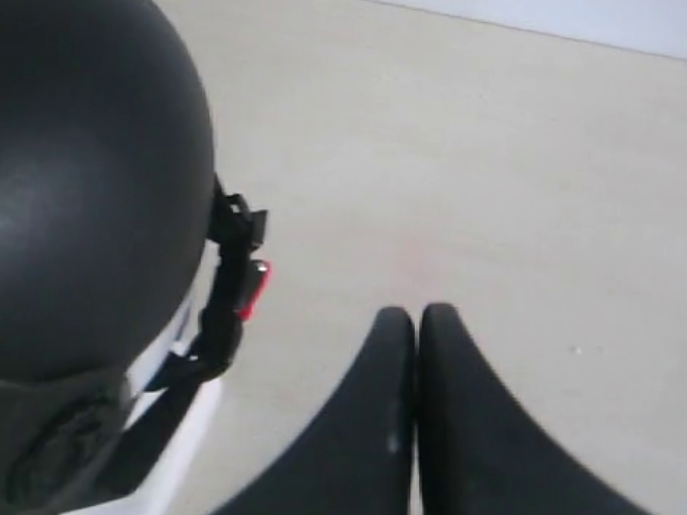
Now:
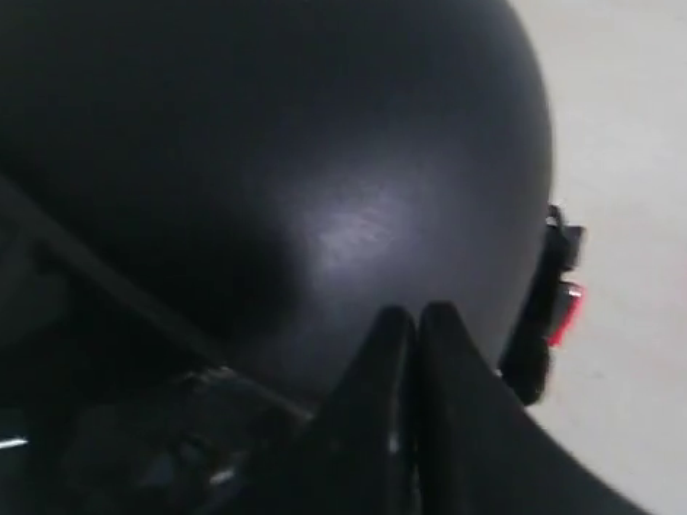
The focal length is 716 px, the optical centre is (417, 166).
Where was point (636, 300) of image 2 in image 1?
[369, 299]
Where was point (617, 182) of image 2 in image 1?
[338, 199]
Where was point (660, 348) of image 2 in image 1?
hidden
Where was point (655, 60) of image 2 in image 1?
[355, 89]
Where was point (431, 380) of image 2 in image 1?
on the gripper
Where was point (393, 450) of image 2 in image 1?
on the gripper
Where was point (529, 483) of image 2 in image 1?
on the gripper
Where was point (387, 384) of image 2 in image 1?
on the gripper
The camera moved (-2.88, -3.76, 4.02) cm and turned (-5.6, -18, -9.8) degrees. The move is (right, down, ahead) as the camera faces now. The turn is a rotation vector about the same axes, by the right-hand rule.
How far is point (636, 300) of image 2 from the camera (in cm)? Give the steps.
Same point in image 1: (369, 299)
Lens distortion: small
Without the rotation = (369, 299) rotated by (5.6, 18, 9.8) degrees = (579, 239)
Disparity in y = 239 - 300 = -61 px
Pixels from centre = 239 - 166 = 73 px
Depth = (focal length * move down - pixels from centre * move ahead) / disparity = (716 * (-3.76) - 73 * 4.02) / (-61) = (-2692.16 - 293.46) / (-61) = -2985.62 / (-61) = 48.9 cm
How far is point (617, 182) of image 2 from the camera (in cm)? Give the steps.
Same point in image 1: (338, 199)
Lens distortion: small
Without the rotation = (338, 199) rotated by (5.6, 18, 9.8) degrees = (566, 134)
Disparity in x = 566 - 617 = -51 px
Pixels from centre = 566 - 417 = 149 px
Depth = (focal length * move right - pixels from centre * move ahead) / disparity = (716 * (-2.88) - 149 * 4.02) / (-51) = (-2062.08 - 598.98) / (-51) = -2661.06 / (-51) = 52.2 cm
